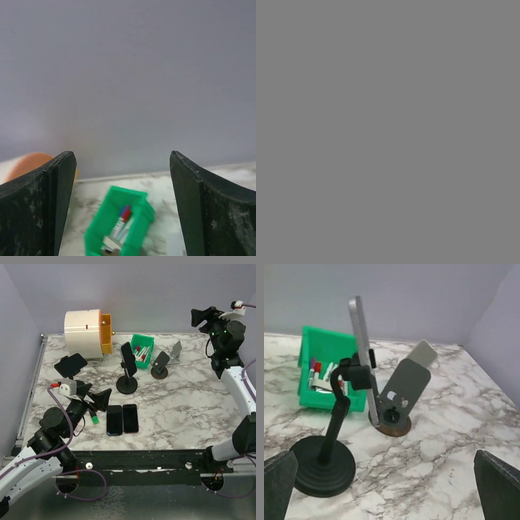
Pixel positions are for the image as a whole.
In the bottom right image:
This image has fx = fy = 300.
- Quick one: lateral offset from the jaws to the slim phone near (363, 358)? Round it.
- 3 cm to the left.
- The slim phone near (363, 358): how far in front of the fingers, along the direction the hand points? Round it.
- 17 cm.
